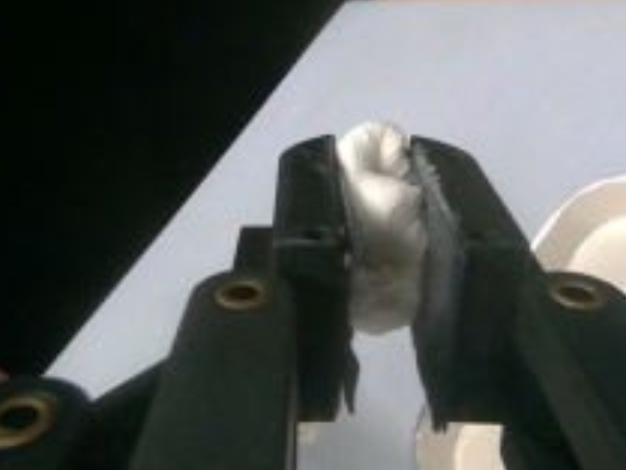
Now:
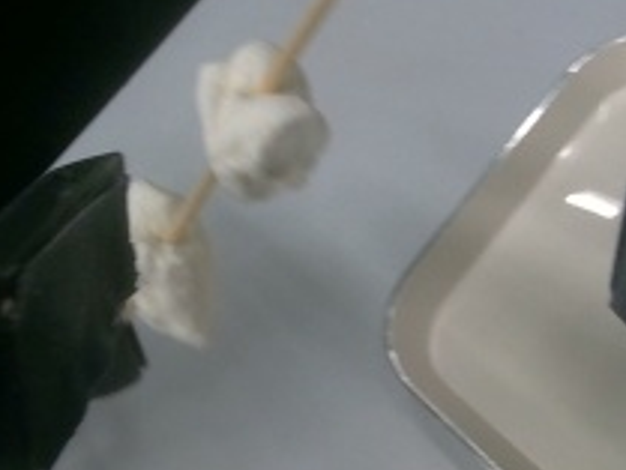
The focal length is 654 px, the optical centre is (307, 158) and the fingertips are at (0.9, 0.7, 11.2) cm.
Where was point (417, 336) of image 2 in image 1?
[443, 456]
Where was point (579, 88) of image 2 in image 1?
[566, 226]
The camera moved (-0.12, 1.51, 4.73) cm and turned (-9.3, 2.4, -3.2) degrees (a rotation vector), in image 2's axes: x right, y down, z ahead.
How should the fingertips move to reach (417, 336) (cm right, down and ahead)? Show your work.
Match in image 1: (443, 456)
Lens distortion: small
Corrected for the turn = (443, 456) rotated by (9.3, -2.4, 3.2) degrees = (395, 340)
Shift in x = 395 - 417 = -22 px
Pixels from centre = 395 - 307 = 88 px
Depth = (focal length × move right - pixels from centre × move ahead) / shift = (654 × (-0.12) - 88 × 4.73) / (-22) = (-78.48 - 416.24) / (-22) = -494.72 / (-22) = 22.5 cm
Right of the camera = (x - centre x) × depth / focal length = (417 - 307) × 22.5 / 654 = 3.8 cm
Down from the camera = (y - centre y) × depth / focal length = (336 - 158) × 22.5 / 654 = 6.1 cm
Offset = (right, down, depth) - fingertips = (3.8, 6.1, 22.5) - (0.9, 0.7, 11.2) = (2.9, 5.4, 11.3) cm
Between the fingers? no
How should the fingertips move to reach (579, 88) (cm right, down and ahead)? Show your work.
Match in image 1: (566, 226)
Lens distortion: small
Corrected for the turn = (566, 226) rotated by (9.3, -2.4, 3.2) degrees = (532, 133)
Shift in x = 532 - 579 = -47 px
Pixels from centre = 532 - 307 = 225 px
Depth = (focal length × move right - pixels from centre × move ahead) / shift = (654 × (-0.12) - 225 × 4.73) / (-47) = (-78.48 - 1064.25) / (-47) = -1142.73 / (-47) = 24.3 cm
Right of the camera = (x - centre x) × depth / focal length = (579 - 307) × 24.3 / 654 = 10.1 cm
Down from the camera = (y - centre y) × depth / focal length = (88 - 158) × 24.3 / 654 = -2.6 cm
Offset = (right, down, depth) - fingertips = (10.1, -2.6, 24.3) - (0.9, 0.7, 11.2) = (9.2, -3.3, 13.1) cm
Between the fingers? no
